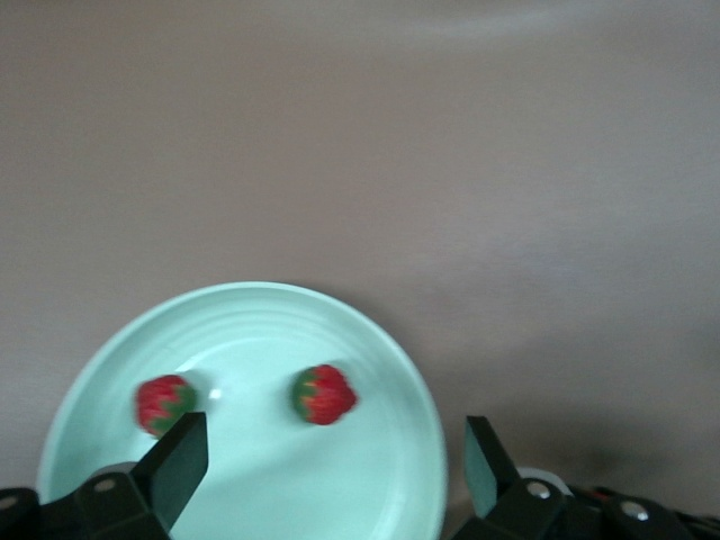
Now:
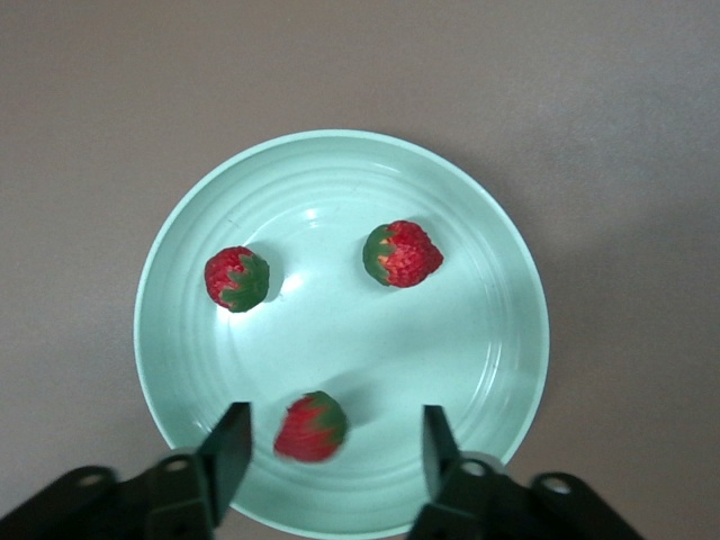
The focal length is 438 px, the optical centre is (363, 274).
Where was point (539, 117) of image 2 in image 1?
[443, 287]
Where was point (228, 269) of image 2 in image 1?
[160, 397]
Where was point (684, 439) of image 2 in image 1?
out of view
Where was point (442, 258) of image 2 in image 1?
[358, 398]
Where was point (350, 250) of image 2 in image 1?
[276, 384]
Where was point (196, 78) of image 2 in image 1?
[157, 217]
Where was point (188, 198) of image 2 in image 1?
[132, 326]
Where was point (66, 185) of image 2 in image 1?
[3, 295]
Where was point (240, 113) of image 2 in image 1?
[192, 251]
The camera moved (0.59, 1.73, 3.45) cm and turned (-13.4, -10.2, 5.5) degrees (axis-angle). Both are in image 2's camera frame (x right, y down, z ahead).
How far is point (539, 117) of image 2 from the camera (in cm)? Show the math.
Match in image 1: (443, 287)
Lens distortion: small
With the camera's turn undone = (443, 287) rotated by (13.4, 10.2, -5.5) degrees = (526, 169)
Disparity in y = 169 − 117 = 52 px
Pixels from centre = 169 − 274 = -105 px
Depth = (focal length × move down − pixels from centre × move ahead) ÷ disparity = (438 × 1.73 − (-105) × 3.45) ÷ 52 = (757.74 − (-362.25)) ÷ 52 = 1119.99 ÷ 52 = 21.5 cm
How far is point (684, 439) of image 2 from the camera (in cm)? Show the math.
Match in image 1: out of view, so can't triangulate
Depth by eye ≈ 22.3 cm
